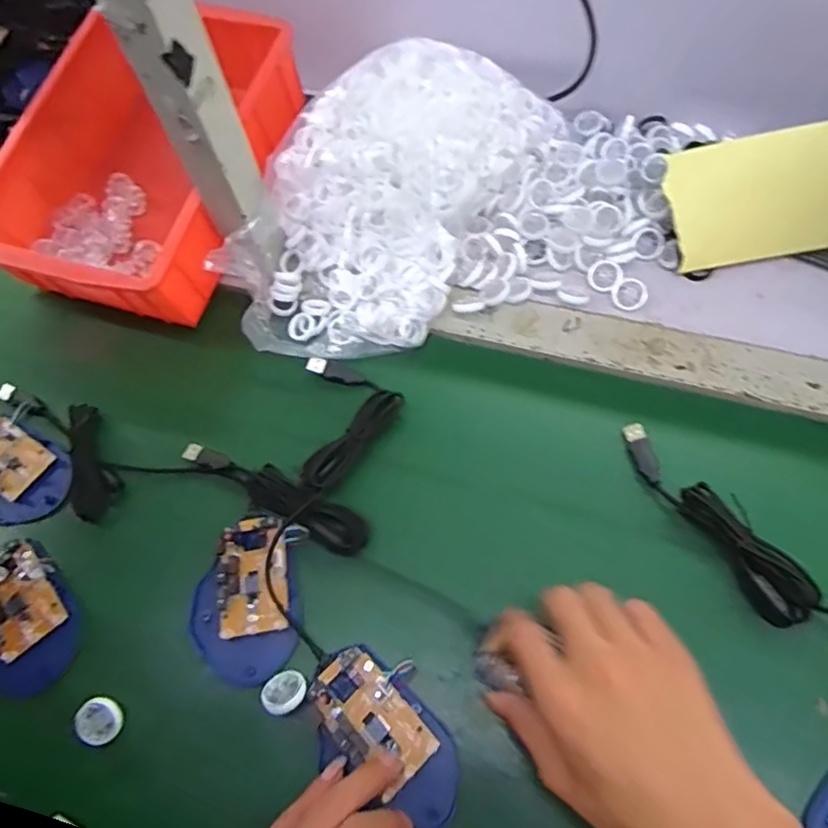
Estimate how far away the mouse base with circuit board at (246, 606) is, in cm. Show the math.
Edges: (252, 515), (243, 687)
Actual size ≈ 11.7 cm
Size in pixels = √((252 - 243)² + (687 - 515)²) = 172 px
Focal length ≈ 590 px
Depth = focal length × actual size / size in pixels = 590 × 11.7 / 172 = 40.1 cm
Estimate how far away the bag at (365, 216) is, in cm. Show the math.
Edges: (475, 52), (267, 351)
Actual size ≈ 31.6 cm
Size in pixels = √((475 - 267)² + (351 - 52)²) = 364 px
Depth = focal length × actual size / size in pixels = 590 × 31.6 / 364 = 51.2 cm
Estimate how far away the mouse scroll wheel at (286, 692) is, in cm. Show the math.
Edges: (260, 692), (306, 692)
Actual size ≈ 2.8 cm
Size in pixels = 306 - 260 = 46 px
Depth = focal length × actual size / size in pixels = 590 × 2.8 / 46 = 35.9 cm
